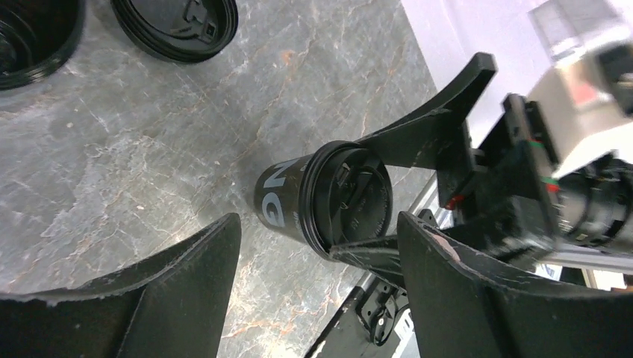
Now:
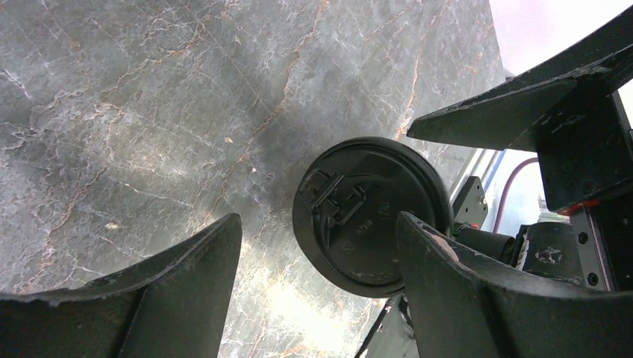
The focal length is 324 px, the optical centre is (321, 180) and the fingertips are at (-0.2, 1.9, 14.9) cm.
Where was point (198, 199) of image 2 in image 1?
[194, 198]
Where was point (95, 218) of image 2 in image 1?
[132, 201]
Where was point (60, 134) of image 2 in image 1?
[119, 151]
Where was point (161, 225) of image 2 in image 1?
[169, 211]
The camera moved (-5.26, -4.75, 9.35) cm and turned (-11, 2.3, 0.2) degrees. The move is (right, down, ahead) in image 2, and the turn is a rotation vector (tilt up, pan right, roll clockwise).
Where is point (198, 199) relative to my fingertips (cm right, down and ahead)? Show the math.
In image 1: (194, 198)
Lens distortion: small
Without the rotation = (194, 198) rotated by (11, -2.3, -0.2) degrees = (178, 136)
Parallax in y = 136 - 199 = -63 px
Pixels from centre = 136 - 180 = -44 px
Depth = (focal length * move down - pixels from centre * move ahead) / parallax = (324 * (-4.75) - (-44) * 9.35) / (-63) = (-1539 - (-411.4)) / (-63) = -1127.6 / (-63) = 17.9 cm
Right of the camera = (x - centre x) * depth / focal length = (198 - 321) * 17.9 / 324 = -6.8 cm
Down from the camera = (y - centre y) * depth / focal length = (199 - 180) * 17.9 / 324 = 1.0 cm
Offset = (right, down, depth) - fingertips = (-6.8, 1.0, 17.9) - (-0.2, 1.9, 14.9) = (-6.6, -0.9, 3.0) cm
Between the fingers? no
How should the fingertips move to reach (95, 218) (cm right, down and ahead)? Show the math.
In image 1: (132, 201)
Lens distortion: small
Without the rotation = (132, 201) rotated by (11, -2.3, -0.2) degrees = (113, 139)
Parallax in y = 139 - 218 = -79 px
Pixels from centre = 139 - 180 = -41 px
Depth = (focal length * move down - pixels from centre * move ahead) / parallax = (324 * (-4.75) - (-41) * 9.35) / (-79) = (-1539 - (-383.35)) / (-79) = -1155.65 / (-79) = 14.6 cm
Right of the camera ~ -10.3 cm
Down from the camera ~ 1.8 cm
Offset = (right, down, depth) - fingertips = (-10.3, 1.8, 14.6) - (-0.2, 1.9, 14.9) = (-10.1, -0.1, -0.3) cm
Between the fingers? no
